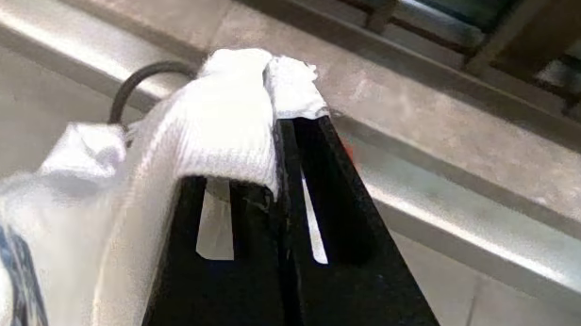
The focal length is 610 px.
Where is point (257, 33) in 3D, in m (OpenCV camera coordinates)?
(-0.043, -0.170, 0.793)

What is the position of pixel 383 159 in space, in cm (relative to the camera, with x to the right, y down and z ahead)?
(12.6, -0.8, 89.0)

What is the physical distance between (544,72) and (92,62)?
0.642 meters

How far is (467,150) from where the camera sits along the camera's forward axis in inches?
31.21

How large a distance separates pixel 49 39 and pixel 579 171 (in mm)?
775

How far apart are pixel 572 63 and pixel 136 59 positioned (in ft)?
1.903

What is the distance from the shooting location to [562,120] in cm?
77.8

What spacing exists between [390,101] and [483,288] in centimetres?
39.0

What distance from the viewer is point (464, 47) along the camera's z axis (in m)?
0.788

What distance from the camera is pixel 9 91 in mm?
969

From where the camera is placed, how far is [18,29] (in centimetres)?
93.8

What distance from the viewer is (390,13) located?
2.451 feet

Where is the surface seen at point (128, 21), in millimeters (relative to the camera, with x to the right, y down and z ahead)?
(-213, -187, 776)

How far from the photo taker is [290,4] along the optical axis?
2.581 feet

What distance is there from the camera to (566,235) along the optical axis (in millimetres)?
884

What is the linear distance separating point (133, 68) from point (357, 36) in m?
0.362

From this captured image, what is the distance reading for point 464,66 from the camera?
0.776 meters
